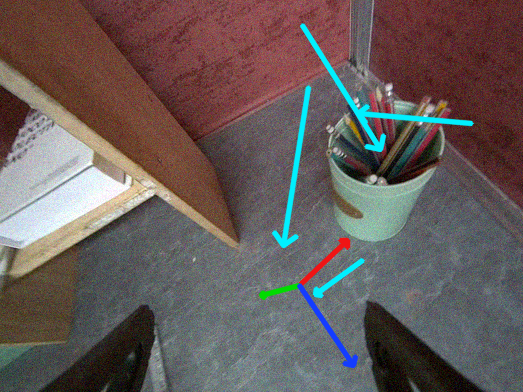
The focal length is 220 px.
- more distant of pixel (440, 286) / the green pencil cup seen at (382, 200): Pixel (440, 286)
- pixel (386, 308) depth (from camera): 0.299 metres
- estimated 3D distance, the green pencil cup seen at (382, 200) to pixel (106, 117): 0.273 metres
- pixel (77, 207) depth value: 0.232 metres
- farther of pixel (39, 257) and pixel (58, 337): Pixel (58, 337)
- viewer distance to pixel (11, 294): 0.370 metres
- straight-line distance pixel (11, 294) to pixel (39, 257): 0.250 metres
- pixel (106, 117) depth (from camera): 0.196 metres
